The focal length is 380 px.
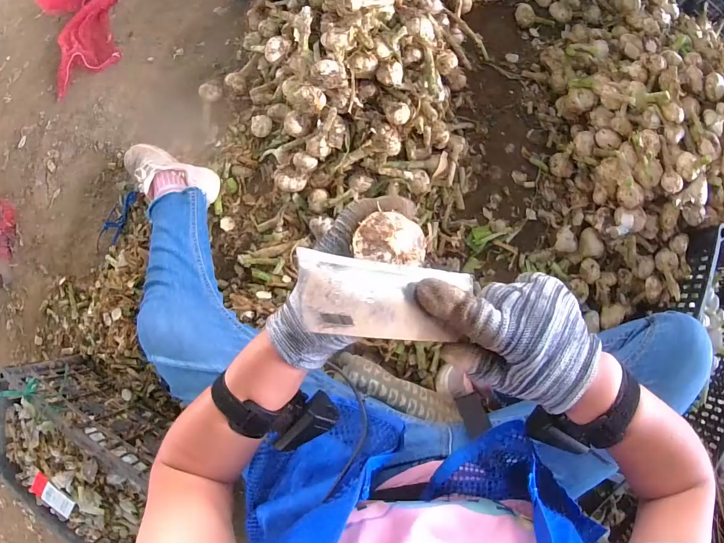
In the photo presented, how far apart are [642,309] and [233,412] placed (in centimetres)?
77.2

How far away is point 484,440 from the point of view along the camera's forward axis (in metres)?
0.386

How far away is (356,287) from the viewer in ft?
0.757

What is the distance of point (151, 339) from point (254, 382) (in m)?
0.258

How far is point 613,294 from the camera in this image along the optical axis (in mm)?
673

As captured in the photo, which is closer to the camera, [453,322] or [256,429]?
[453,322]

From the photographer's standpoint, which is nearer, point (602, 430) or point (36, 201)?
point (602, 430)

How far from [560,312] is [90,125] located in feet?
3.751

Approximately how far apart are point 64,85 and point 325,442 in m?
1.225

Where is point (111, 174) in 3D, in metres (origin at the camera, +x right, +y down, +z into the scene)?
(-0.633, -0.241, 0.792)

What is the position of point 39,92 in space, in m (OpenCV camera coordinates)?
(-1.057, -0.583, 0.812)

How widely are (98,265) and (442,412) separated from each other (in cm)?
83.0

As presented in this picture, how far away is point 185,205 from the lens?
0.631m

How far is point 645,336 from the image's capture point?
1.279 feet

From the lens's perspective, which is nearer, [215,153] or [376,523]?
[376,523]

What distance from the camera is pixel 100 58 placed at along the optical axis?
0.799 meters

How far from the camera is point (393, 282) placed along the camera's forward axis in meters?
0.242

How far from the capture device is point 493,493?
336 millimetres

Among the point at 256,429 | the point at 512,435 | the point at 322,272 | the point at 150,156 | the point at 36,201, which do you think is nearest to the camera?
the point at 322,272

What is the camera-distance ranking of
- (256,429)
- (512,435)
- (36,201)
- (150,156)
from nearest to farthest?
(256,429) → (512,435) → (150,156) → (36,201)

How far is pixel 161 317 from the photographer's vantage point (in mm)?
454

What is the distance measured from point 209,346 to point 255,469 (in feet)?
0.557

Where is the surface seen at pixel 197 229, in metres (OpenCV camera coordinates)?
(-0.284, -0.071, 0.611)
